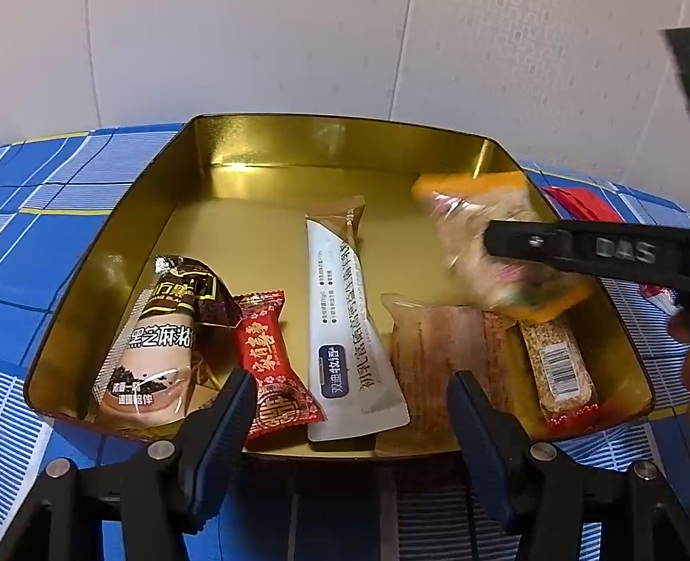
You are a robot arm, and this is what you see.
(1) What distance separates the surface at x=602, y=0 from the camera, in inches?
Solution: Roughly 11.2 inches from the viewpoint.
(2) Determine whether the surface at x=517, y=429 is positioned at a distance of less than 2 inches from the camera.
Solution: no
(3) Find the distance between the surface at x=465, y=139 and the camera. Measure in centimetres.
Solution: That's 31.3 centimetres.
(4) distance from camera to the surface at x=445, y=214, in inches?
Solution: Maybe 7.8 inches.
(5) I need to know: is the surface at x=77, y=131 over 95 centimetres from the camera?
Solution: no
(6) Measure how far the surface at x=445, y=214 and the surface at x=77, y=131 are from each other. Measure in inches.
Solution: It comes to 20.3 inches.
